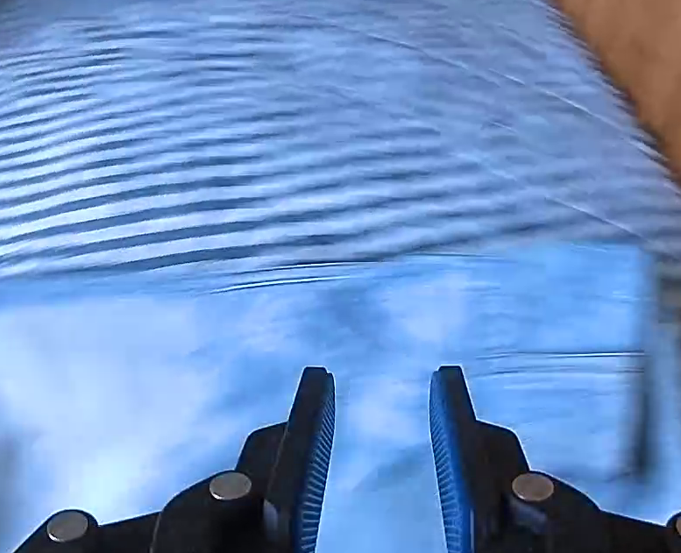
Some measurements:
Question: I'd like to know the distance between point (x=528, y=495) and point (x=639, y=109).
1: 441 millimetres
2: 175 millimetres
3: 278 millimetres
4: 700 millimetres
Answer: 1

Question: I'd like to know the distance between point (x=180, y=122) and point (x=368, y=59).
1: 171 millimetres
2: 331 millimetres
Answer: 1

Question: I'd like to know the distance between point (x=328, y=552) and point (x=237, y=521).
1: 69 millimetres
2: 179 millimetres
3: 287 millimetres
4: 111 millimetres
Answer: 2

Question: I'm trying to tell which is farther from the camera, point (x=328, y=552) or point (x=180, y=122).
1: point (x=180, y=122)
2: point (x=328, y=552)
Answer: 1

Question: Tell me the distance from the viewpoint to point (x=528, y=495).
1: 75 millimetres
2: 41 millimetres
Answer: 1

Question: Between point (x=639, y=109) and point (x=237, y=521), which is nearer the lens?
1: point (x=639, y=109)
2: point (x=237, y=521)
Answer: 2

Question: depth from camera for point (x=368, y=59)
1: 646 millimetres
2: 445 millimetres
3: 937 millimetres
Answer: 2

